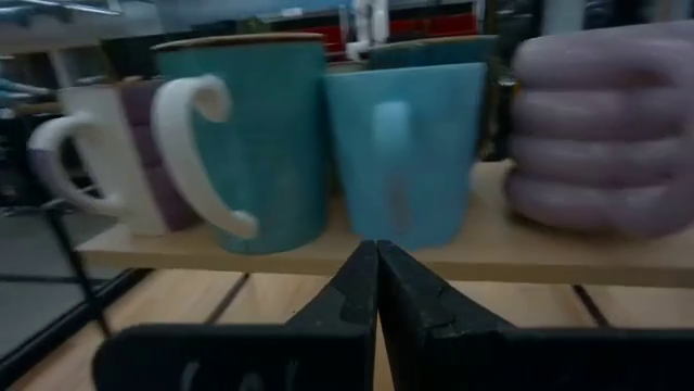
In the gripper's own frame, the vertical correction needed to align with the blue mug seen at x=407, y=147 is 0.02 meters up.
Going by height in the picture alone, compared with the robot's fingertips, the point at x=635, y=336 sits lower.
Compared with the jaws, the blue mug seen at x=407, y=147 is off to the right.
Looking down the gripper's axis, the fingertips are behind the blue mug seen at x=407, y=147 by 0.07 meters.
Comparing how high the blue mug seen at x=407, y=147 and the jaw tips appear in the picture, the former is higher.
